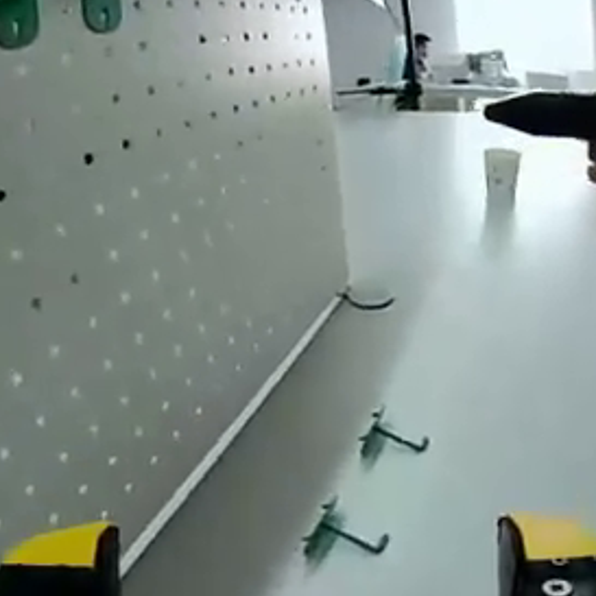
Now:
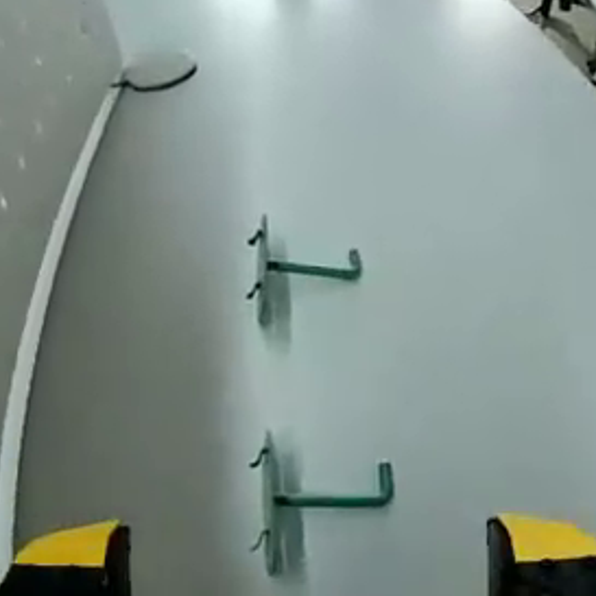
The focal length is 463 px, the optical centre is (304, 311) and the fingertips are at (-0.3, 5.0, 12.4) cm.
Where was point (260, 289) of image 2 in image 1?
[368, 439]
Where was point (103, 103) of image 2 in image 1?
[327, 307]
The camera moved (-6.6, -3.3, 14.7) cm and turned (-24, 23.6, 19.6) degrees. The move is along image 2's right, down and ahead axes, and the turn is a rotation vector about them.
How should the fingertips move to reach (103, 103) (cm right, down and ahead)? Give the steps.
In image 1: (327, 307)
Lens distortion: too large to triangulate
Depth by eye: about 26.2 cm
Right of the camera: about -13.2 cm
Down from the camera: about -13.7 cm
Offset = (right, down, depth) - fingertips = (-13.2, -13.7, 26.2) - (-0.3, 5.0, 12.4) = (-12.9, -18.7, 13.8) cm
Is that point where the fingertips would close? no
